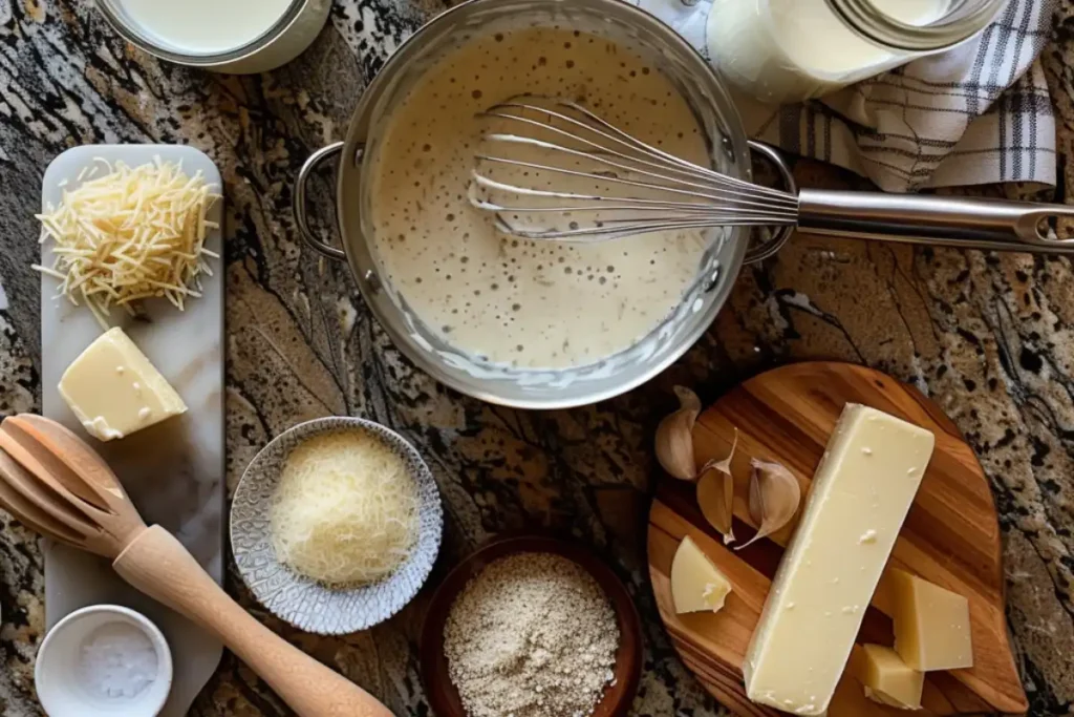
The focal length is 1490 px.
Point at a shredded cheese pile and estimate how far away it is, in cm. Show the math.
Position in the image: (130, 236)
Edge pixels: (40, 271), (218, 197)
Apparent size = √((218 - 40)² + (271 - 197)²) = 193 px
Physical size ≈ 9.3 cm
Depth = focal length × physical size / apparent size = 1490 × 9.3 / 193 = 71.8 cm
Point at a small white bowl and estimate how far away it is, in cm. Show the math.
Position in the image: (304, 589)
Edge pixels: (233, 501), (424, 581)
Apparent size = √((424 - 233)² + (581 - 501)²) = 207 px
Physical size ≈ 10.1 cm
Depth = focal length × physical size / apparent size = 1490 × 10.1 / 207 = 72.7 cm
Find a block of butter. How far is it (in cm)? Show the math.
Position in the image: (117, 388)
Edge pixels: (70, 365), (177, 414)
Apparent size = √((177 - 70)² + (414 - 365)²) = 118 px
Physical size ≈ 5.7 cm
Depth = focal length × physical size / apparent size = 1490 × 5.7 / 118 = 72.0 cm
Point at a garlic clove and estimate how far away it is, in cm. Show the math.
Position in the image: (718, 493)
Edge pixels: (724, 544), (734, 429)
Apparent size = √((734 - 724)² + (544 - 429)²) = 115 px
Physical size ≈ 5.6 cm
Depth = focal length × physical size / apparent size = 1490 × 5.6 / 115 = 72.6 cm
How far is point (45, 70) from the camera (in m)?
0.738
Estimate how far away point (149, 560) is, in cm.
70.8
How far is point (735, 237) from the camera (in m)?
0.675
